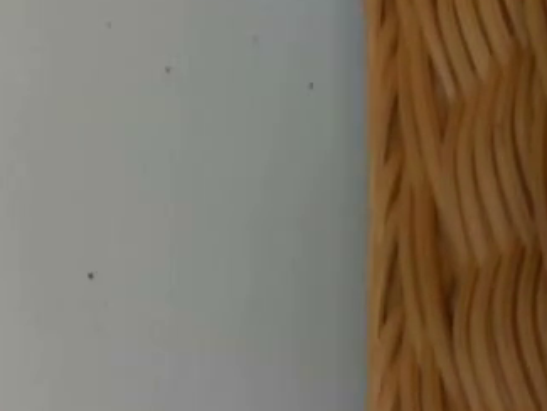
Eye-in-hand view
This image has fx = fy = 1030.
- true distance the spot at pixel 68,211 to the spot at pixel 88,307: 2.1 centimeters
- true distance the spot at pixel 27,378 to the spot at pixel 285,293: 7.4 centimeters
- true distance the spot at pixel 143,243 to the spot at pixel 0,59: 4.9 centimeters
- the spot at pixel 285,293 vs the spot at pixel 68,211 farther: The spot at pixel 285,293
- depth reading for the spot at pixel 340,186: 27.6 centimeters
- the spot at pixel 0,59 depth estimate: 21.3 centimeters
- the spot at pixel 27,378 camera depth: 20.3 centimeters
